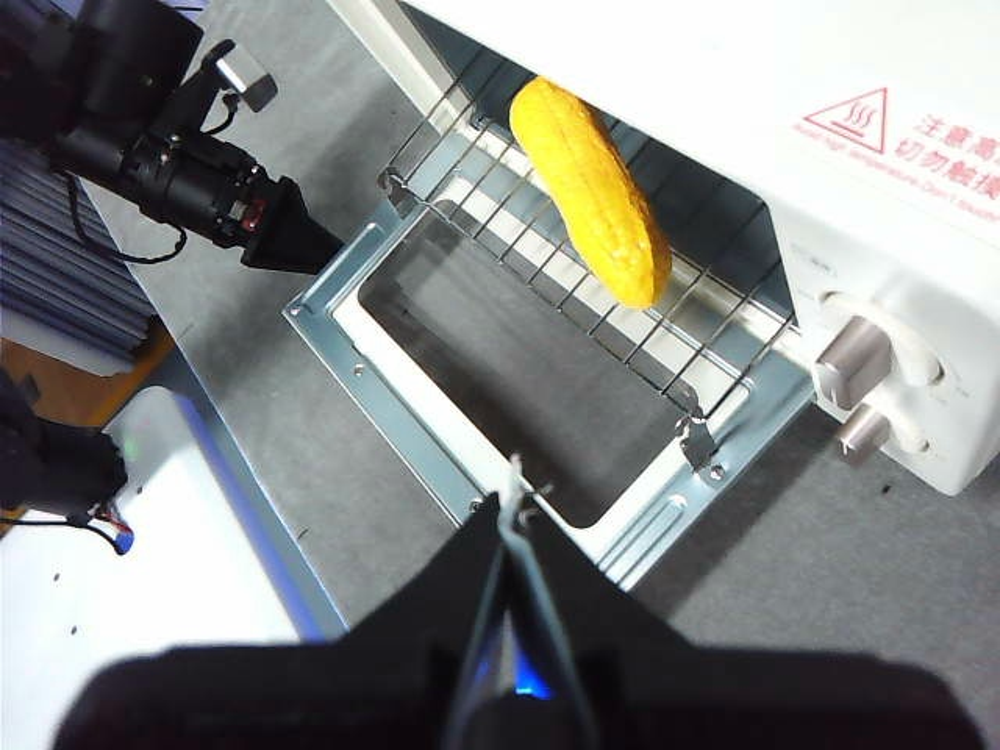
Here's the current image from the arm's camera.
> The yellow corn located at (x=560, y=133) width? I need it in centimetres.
~3.4 cm
